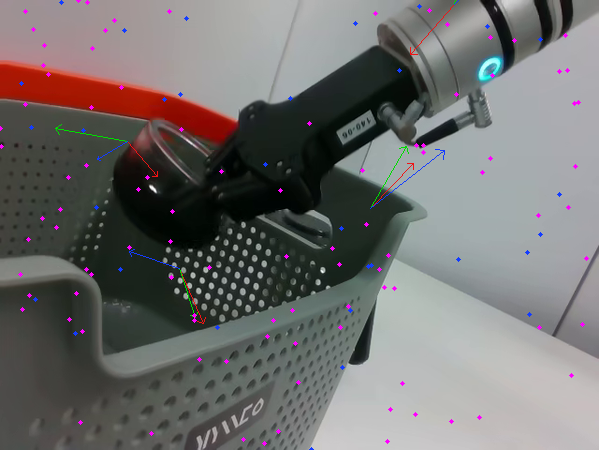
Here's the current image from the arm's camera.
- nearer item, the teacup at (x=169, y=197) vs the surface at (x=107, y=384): surface at (x=107, y=384)
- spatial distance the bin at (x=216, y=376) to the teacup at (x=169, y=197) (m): 0.170
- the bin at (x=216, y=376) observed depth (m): 0.221
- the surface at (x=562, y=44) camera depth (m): 0.848
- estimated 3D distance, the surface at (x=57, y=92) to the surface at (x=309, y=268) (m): 0.218
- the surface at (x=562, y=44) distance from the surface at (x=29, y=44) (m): 0.751
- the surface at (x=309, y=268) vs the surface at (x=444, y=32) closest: surface at (x=444, y=32)
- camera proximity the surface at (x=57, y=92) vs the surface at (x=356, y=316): surface at (x=356, y=316)
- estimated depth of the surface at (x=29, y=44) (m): 0.383
